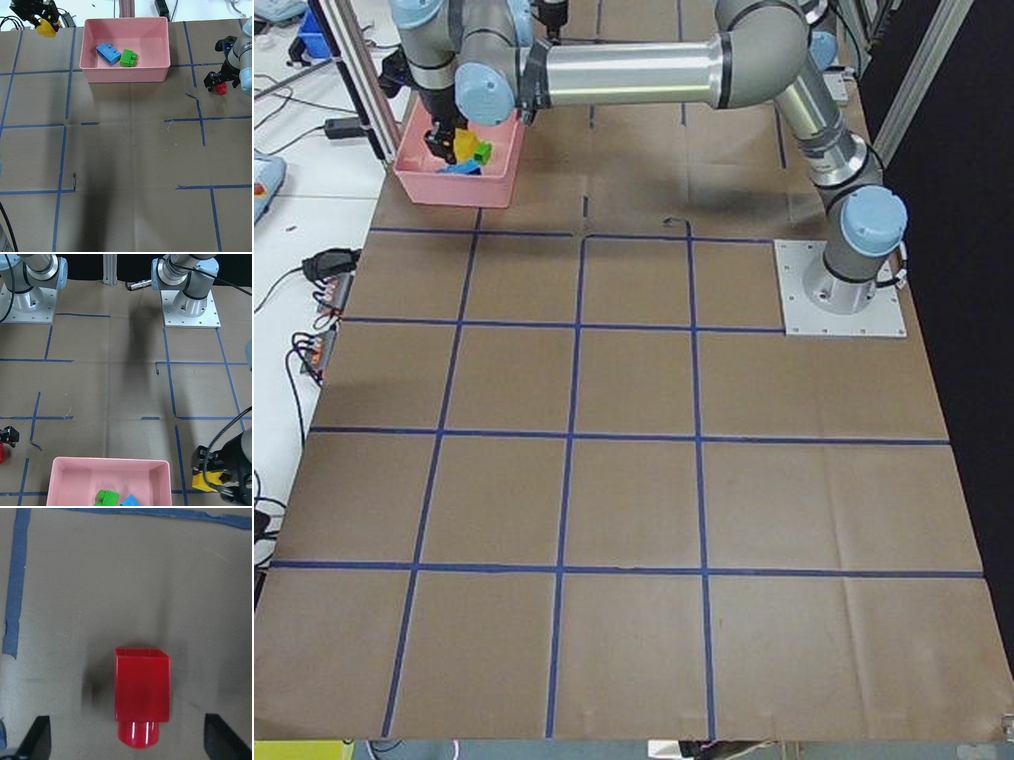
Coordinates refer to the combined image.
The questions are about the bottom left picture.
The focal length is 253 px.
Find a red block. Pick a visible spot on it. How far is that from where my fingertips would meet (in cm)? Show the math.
Where the fingertips would meet: pixel (125, 720), depth ≈ 16.0 cm
Red block: pixel (142, 697), depth ≈ 14.1 cm
Ahead = object depth − fingertip depth = 14.1 − 16.0 = -1.9 cm
Right of the fingertips ≈ 0.8 cm
Down from the fingertips ≈ -2.0 cm
Straight-line distance = √(ahead² + right² + down²) = √((-1.9)² + 0.8² + (-2.0)²) = 2.9 cm
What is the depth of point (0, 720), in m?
0.176
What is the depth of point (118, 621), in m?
0.171
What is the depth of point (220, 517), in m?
0.167
